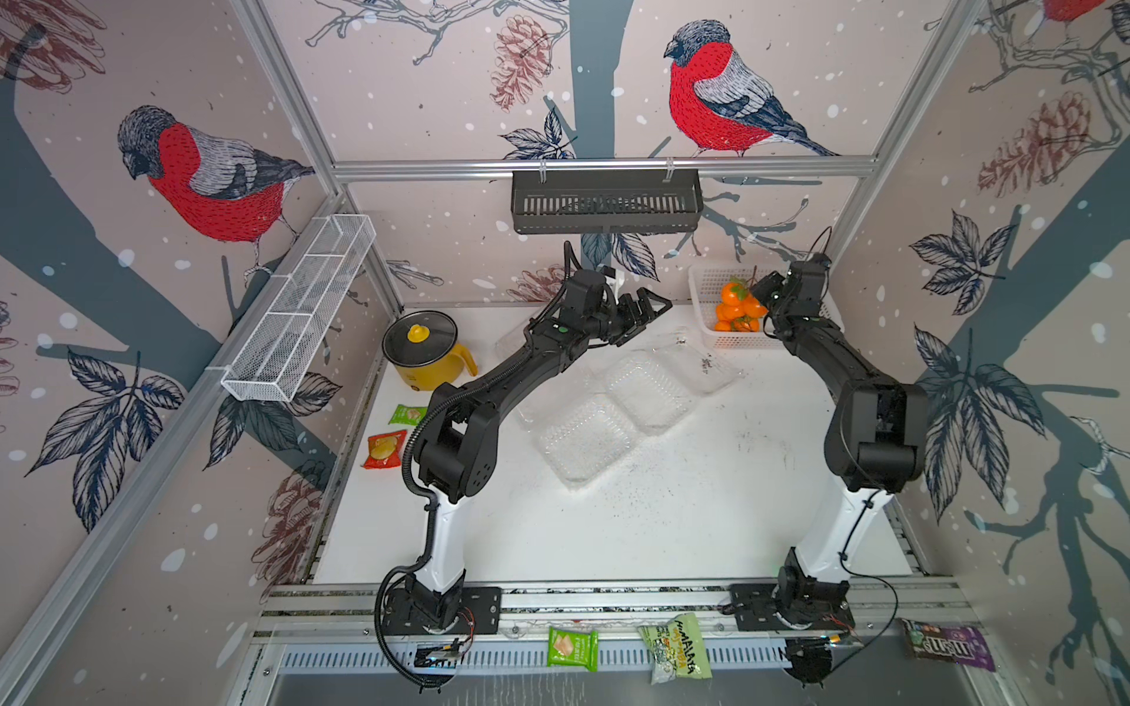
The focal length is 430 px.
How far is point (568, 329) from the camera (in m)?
0.71
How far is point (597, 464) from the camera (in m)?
0.92
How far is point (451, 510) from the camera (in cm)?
56.1
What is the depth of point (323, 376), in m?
0.95
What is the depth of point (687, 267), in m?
1.18
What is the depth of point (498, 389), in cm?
56.9
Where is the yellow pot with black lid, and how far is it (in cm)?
(425, 352), 105.0 cm
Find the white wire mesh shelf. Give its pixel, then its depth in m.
(267, 371), 0.701 m
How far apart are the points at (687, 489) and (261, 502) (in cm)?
80.9
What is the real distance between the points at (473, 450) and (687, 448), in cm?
57.5
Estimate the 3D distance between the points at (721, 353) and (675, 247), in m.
0.31
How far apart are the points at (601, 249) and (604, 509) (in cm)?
65.3
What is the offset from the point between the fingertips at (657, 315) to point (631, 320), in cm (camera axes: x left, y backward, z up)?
6.3, 8.7, -1.5
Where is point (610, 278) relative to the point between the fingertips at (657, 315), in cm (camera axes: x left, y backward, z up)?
9.8, 2.5, 7.1
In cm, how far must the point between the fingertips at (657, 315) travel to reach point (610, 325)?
13.7
